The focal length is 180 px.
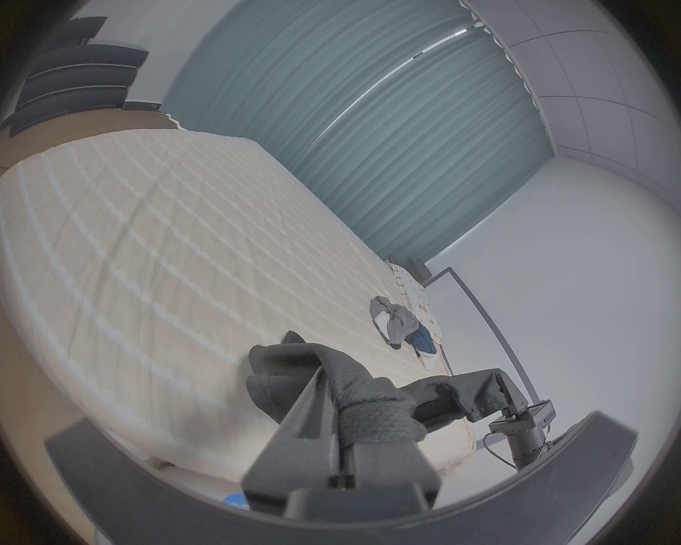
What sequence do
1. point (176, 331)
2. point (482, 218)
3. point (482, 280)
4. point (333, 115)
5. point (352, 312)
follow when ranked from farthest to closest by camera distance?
1. point (482, 218)
2. point (482, 280)
3. point (333, 115)
4. point (352, 312)
5. point (176, 331)

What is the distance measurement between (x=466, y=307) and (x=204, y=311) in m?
1.615

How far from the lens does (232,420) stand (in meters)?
0.190

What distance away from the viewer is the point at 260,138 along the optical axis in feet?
4.227

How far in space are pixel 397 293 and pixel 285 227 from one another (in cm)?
92.7

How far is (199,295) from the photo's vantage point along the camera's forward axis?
275mm

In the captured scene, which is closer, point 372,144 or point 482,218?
point 372,144

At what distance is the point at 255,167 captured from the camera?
0.794 m

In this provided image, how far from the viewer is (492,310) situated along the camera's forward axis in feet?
3.633

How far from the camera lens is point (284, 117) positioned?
1.203 metres

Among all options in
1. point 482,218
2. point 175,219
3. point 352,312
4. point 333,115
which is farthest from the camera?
point 482,218

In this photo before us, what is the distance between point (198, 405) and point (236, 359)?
0.315ft

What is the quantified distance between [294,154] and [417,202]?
1.207 m

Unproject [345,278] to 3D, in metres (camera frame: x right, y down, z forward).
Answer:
(0.022, 0.028, 0.770)

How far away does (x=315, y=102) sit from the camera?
1.142m

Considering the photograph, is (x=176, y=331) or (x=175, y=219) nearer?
(x=176, y=331)

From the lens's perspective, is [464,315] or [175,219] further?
[464,315]

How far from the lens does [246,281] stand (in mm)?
379

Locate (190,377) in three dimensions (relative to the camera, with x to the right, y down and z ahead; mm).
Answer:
(-206, 146, 187)

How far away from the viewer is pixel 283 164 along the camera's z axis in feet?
4.695

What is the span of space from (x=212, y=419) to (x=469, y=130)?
88.34 inches

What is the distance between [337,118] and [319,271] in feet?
4.490

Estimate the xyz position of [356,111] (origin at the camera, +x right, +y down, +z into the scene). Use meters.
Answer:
(0.137, -1.296, 1.185)
